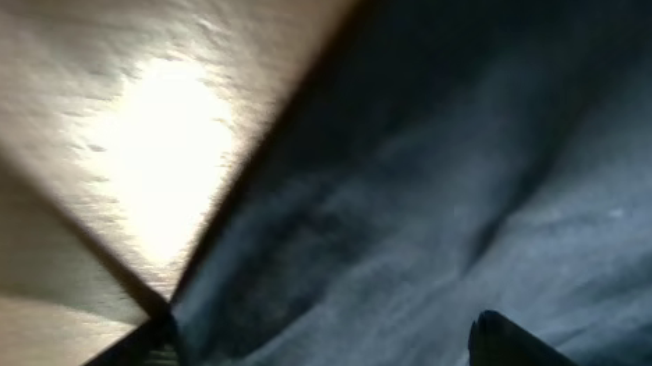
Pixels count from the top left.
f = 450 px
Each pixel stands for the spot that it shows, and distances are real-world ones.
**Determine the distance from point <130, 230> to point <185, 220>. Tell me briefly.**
The distance of point <130, 230> from point <185, 220> is about 0.3in.

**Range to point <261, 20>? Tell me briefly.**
Along the camera's viewing axis, point <261, 20> is 1.9in out.

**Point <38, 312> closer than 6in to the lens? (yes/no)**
Yes.

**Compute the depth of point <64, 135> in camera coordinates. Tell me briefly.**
Point <64, 135> is at a depth of 2.0in.

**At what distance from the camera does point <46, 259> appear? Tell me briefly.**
The distance between the lens and point <46, 259> is 2.5in.

